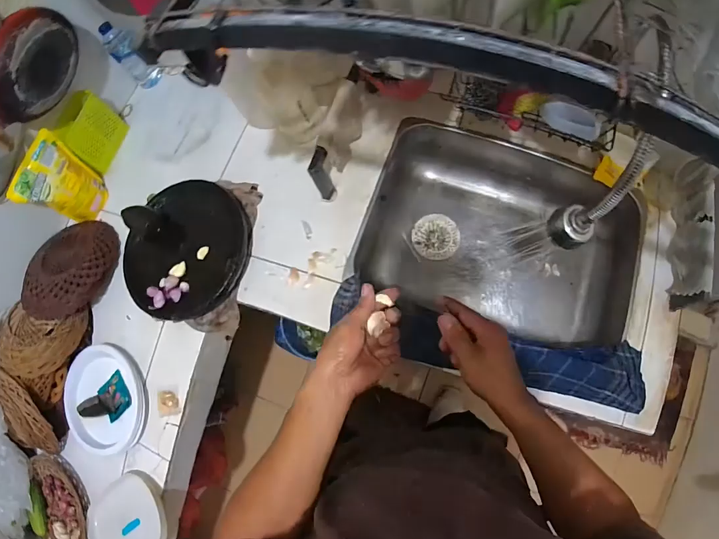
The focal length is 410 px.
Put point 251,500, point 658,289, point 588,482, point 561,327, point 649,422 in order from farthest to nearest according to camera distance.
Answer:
point 561,327 > point 658,289 > point 649,422 > point 251,500 > point 588,482

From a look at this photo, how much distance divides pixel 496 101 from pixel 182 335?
634 mm

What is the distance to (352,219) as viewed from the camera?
0.669 meters

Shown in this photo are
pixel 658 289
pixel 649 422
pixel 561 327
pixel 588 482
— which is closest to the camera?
pixel 588 482

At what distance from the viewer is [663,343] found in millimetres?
526

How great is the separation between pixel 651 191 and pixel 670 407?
1.036 meters

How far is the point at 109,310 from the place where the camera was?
69.7cm

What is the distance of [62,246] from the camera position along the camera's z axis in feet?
2.177

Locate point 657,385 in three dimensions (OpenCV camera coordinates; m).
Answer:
(0.486, 0.179, 0.512)

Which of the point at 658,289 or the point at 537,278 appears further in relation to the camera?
the point at 537,278

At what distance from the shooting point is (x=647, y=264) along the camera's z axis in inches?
22.57

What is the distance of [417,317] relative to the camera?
23.04 inches

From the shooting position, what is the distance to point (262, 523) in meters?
0.346

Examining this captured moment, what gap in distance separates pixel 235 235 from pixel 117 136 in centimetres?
43.9

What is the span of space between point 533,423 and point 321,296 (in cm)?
38.3

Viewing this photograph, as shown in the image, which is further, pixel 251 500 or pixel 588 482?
pixel 251 500

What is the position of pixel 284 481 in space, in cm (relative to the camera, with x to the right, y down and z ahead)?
(-7.8, 22.1, 38.0)

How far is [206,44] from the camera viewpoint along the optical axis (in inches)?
9.07

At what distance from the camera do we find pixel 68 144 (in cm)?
65.5

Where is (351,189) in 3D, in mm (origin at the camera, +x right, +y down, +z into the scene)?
(-12, -136, 683)

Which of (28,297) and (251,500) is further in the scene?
(28,297)

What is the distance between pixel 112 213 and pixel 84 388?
1.203ft

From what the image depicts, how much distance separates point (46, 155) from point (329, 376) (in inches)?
27.13
